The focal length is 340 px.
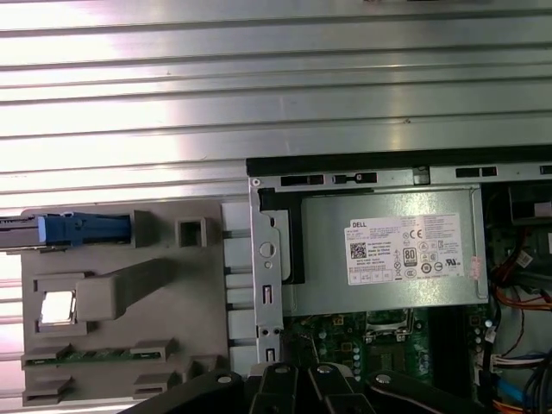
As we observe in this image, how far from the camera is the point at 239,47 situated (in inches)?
15.12

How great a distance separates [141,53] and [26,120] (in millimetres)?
149

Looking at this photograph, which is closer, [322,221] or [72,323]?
[322,221]

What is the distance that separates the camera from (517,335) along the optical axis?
358 mm

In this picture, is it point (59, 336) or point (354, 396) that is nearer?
point (354, 396)

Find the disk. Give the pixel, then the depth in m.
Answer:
(72, 230), 0.239 m

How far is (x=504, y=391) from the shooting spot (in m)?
0.330

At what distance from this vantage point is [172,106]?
1.248 ft

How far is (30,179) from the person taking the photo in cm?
37.5

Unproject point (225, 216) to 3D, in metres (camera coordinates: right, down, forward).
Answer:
(-0.056, 0.007, 0.378)

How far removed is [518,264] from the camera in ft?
1.070

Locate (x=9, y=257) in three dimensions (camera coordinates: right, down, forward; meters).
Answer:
(-0.293, 0.051, 0.371)

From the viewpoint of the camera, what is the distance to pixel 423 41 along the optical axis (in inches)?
15.35

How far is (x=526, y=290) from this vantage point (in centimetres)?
34.2

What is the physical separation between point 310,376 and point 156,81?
0.367 m

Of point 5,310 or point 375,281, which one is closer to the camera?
point 375,281

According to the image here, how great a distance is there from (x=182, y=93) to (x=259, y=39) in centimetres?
10.7

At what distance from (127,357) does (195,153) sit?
22.6 cm
